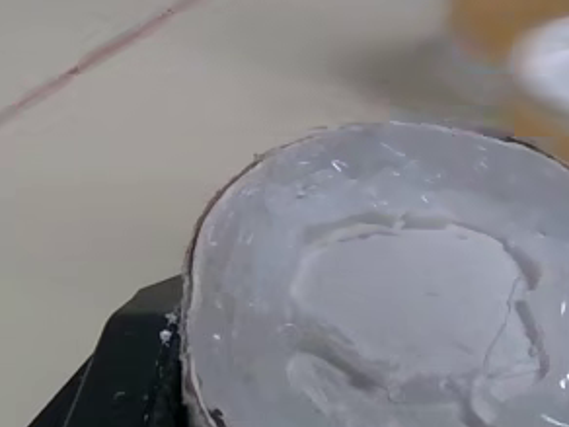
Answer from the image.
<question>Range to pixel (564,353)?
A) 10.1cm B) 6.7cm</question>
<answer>B</answer>
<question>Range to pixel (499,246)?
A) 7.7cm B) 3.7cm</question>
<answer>A</answer>
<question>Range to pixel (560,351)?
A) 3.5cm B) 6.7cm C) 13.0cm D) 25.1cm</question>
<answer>B</answer>
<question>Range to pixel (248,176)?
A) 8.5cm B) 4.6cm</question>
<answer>A</answer>
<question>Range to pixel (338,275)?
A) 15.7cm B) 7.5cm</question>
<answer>B</answer>
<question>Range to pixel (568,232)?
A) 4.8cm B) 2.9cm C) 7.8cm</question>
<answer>C</answer>
